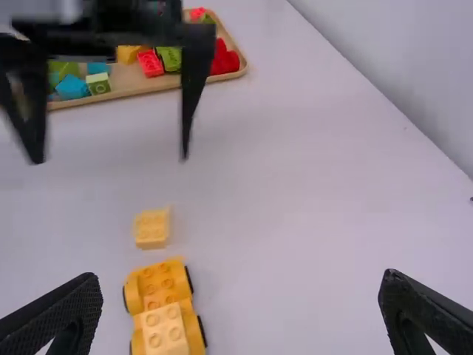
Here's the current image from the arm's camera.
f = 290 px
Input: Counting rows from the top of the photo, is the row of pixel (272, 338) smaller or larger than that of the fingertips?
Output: larger
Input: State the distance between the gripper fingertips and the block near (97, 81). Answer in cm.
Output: ~44.3 centimetres
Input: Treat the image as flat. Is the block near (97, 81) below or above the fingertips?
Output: above
